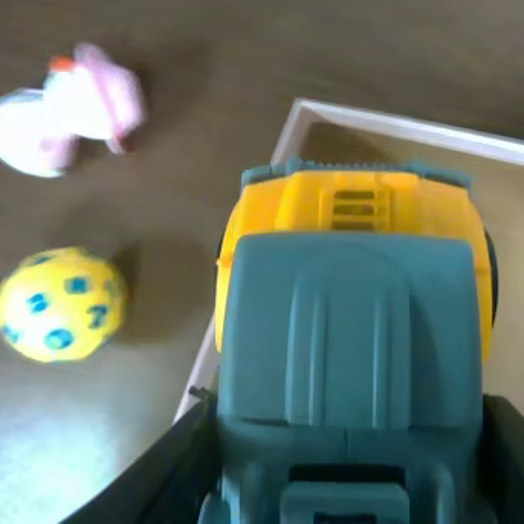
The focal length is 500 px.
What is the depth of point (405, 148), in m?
0.274
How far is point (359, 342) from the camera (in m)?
0.080
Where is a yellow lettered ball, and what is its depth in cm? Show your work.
Pixel: (58, 310)
Opposite edges: (61, 249), (61, 359)
Span in the image = 359 − 249 = 110 px
Real span ≈ 6.1 cm
Depth = focal length × real span ÷ span in the image = 500 × 6.1 ÷ 110 = 27.7 cm
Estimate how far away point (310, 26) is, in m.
0.316
